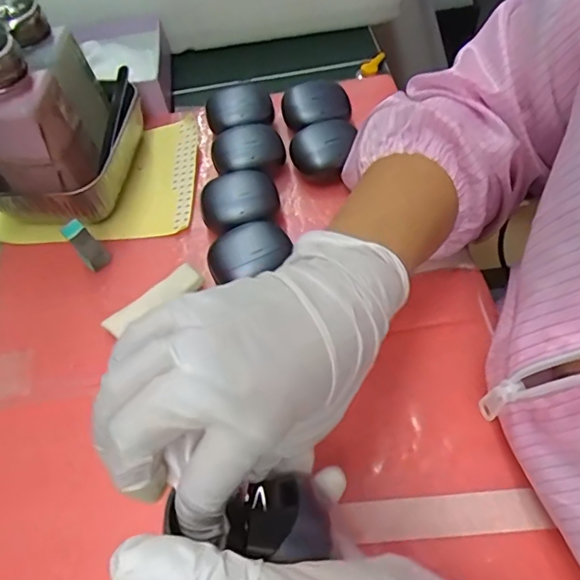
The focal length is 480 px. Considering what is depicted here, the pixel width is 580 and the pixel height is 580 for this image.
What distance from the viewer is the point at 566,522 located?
0.655 feet

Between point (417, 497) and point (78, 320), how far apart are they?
0.798ft

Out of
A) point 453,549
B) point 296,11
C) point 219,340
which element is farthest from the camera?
point 296,11

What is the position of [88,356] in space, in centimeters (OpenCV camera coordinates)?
(-13.1, 4.3, 31.4)

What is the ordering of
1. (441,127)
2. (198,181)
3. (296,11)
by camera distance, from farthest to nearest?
(296,11) > (198,181) > (441,127)

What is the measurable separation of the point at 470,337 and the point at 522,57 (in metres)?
0.167

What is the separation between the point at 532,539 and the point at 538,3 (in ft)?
0.939

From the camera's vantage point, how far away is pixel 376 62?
0.473 m

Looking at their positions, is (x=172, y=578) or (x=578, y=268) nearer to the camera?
(x=172, y=578)

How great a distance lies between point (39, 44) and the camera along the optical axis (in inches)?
12.66

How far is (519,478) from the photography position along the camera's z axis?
256 mm

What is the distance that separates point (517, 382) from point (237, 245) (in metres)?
0.187

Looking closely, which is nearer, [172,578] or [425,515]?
[172,578]

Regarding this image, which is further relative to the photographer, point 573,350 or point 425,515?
point 425,515

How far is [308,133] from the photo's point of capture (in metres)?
0.376

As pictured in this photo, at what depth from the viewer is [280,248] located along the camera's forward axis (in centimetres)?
31.6

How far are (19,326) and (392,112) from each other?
28.7 cm

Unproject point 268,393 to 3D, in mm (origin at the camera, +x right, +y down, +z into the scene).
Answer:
(-8, 36, 170)

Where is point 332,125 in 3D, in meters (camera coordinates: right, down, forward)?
(0.034, -0.131, 0.383)

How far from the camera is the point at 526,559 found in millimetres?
235

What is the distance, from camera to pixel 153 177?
405 millimetres

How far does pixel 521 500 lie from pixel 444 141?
0.201 m

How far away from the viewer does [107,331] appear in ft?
1.045
